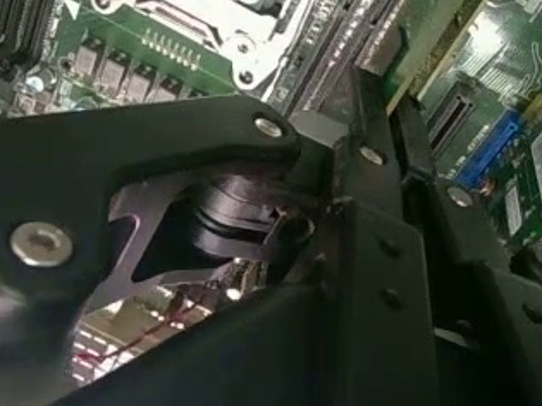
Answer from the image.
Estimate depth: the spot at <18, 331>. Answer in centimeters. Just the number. 7.2
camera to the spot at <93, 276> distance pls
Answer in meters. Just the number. 0.075
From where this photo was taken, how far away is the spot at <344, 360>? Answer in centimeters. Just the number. 7.4
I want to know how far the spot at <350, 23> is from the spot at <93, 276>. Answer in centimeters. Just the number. 16.4
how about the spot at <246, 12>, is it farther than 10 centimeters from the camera yes
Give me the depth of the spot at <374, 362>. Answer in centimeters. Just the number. 7.5
